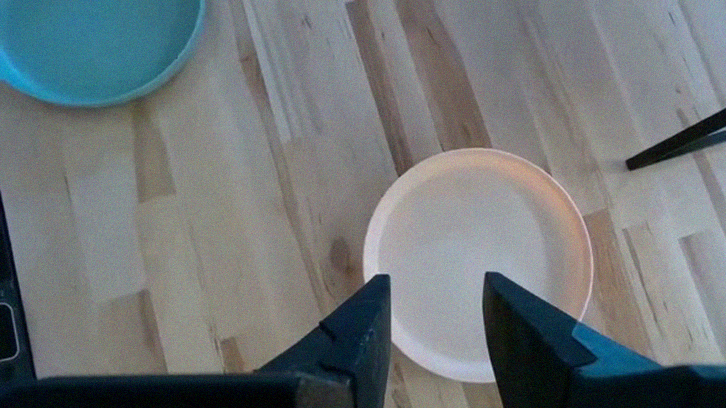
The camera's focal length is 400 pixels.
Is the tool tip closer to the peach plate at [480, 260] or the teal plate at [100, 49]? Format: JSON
{"result": "peach plate"}
